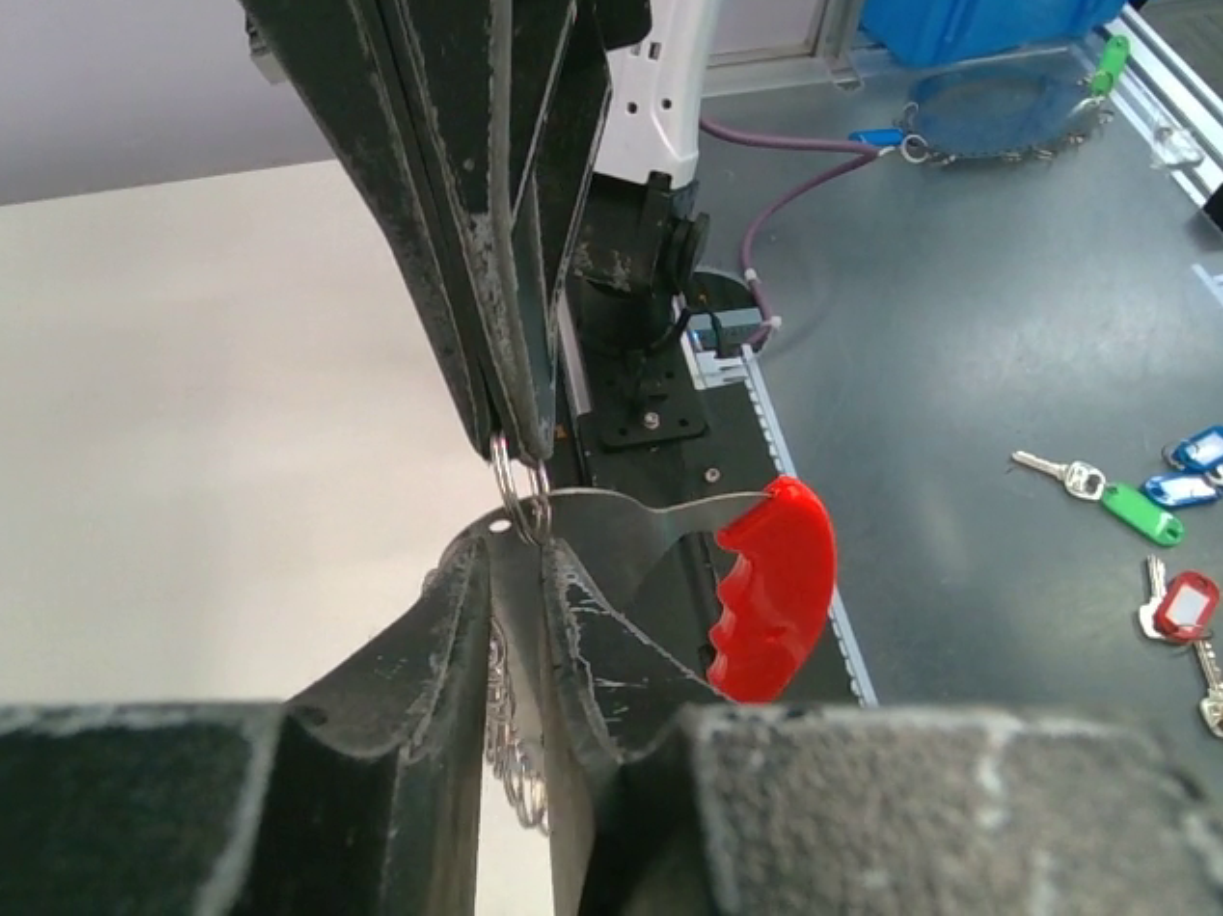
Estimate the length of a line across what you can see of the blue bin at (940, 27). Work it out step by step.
Real size: about 20.3 cm
Edge pixels: (863, 27), (1092, 27)
Size in pixels = 1092 - 863 = 229 px
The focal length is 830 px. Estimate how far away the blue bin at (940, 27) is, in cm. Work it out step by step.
Distance from the camera = focal length * real size / size in pixels = 830 * 20.3 / 229 = 73.6 cm
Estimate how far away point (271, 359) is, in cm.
61.2
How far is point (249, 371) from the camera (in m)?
0.607
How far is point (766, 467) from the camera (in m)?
0.530
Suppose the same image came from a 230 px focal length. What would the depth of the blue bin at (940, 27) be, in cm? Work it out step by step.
Distance from the camera = focal length * real size / size in pixels = 230 * 20.3 / 229 = 20.4 cm
